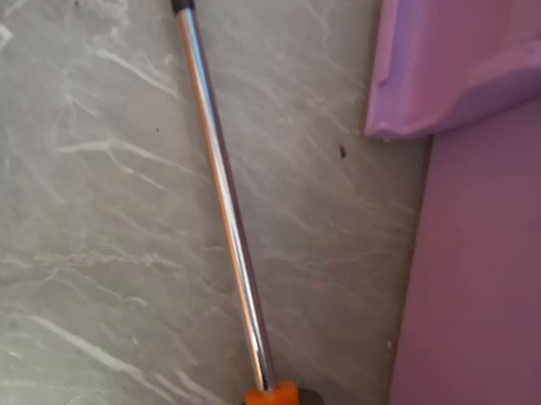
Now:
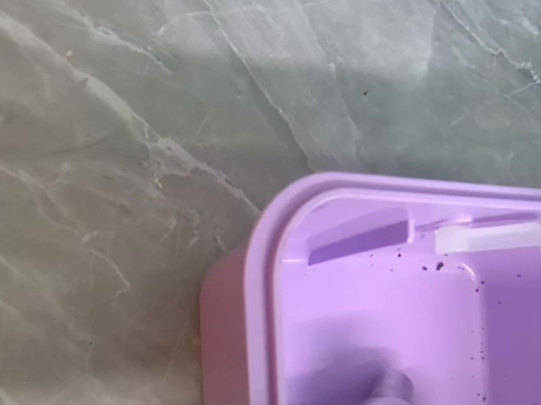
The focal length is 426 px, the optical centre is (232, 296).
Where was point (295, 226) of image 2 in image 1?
moved
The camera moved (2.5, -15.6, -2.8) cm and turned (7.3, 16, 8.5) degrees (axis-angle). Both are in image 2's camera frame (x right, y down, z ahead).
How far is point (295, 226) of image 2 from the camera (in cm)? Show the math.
Match in image 1: it moved, so can't triangulate
Depth ≈ 9.5 cm
